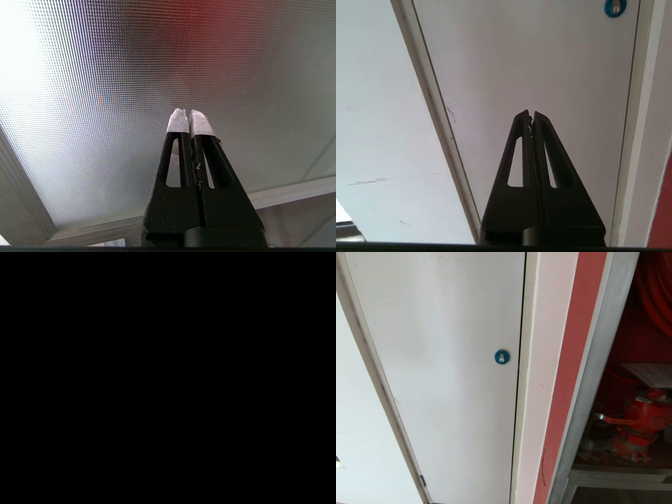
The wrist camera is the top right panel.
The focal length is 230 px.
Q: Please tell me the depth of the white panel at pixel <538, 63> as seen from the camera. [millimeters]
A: 579 millimeters
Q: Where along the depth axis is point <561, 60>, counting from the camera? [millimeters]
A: 575 millimeters
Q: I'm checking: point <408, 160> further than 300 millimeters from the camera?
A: yes
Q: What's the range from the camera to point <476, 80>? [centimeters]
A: 60.2 centimeters
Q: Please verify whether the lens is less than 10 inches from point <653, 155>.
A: no
